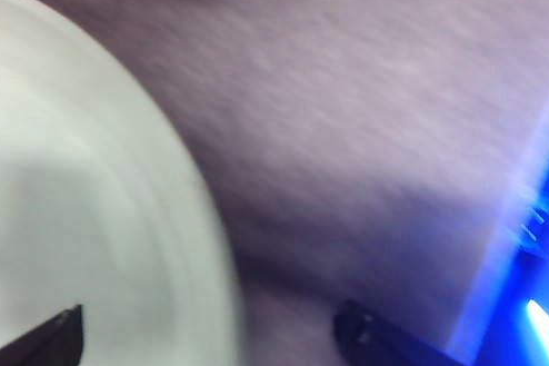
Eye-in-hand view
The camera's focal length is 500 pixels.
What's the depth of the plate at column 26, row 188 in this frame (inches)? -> 6.2 inches
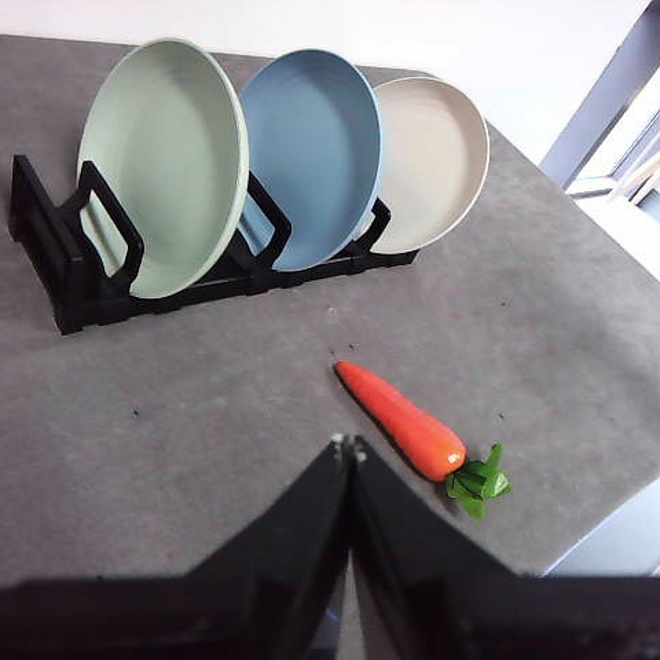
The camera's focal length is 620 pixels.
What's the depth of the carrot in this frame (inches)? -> 20.2 inches
